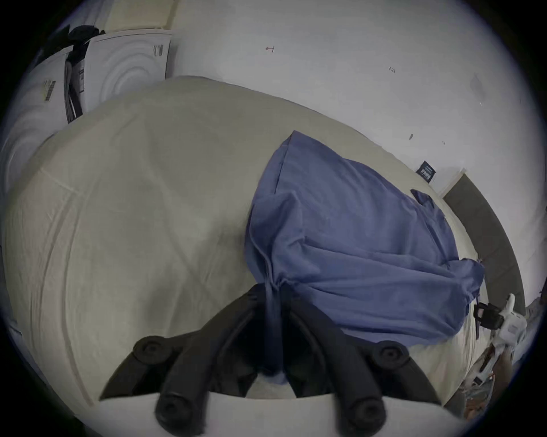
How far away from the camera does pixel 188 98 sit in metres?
0.332

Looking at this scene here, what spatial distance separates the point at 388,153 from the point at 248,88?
2.903 ft

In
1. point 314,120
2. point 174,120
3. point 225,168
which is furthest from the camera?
point 314,120

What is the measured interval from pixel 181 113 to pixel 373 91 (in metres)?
0.939

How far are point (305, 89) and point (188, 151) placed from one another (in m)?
0.838

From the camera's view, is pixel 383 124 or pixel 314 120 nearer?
pixel 314 120

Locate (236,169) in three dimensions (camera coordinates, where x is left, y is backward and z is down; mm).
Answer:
(46, -191, -62)

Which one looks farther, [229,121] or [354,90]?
[354,90]

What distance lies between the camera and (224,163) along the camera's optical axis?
189 millimetres

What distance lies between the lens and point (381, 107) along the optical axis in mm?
637

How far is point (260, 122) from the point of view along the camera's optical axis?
1.020ft

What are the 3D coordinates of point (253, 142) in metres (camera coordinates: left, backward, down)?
(0.032, -0.241, -0.123)

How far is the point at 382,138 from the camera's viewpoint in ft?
2.512

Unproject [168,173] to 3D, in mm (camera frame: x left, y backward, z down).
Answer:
(118, -152, -51)

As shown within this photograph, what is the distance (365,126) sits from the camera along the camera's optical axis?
29.42 inches

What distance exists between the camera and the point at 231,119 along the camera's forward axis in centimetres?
28.1

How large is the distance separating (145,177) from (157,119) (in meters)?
0.186

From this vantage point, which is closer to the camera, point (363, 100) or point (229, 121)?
point (229, 121)

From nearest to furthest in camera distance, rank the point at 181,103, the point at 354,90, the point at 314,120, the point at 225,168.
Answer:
the point at 225,168
the point at 181,103
the point at 314,120
the point at 354,90

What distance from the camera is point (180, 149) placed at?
18.2cm

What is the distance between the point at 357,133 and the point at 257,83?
2.027ft

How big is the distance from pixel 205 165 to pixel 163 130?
0.426ft

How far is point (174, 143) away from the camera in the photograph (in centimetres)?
18.6
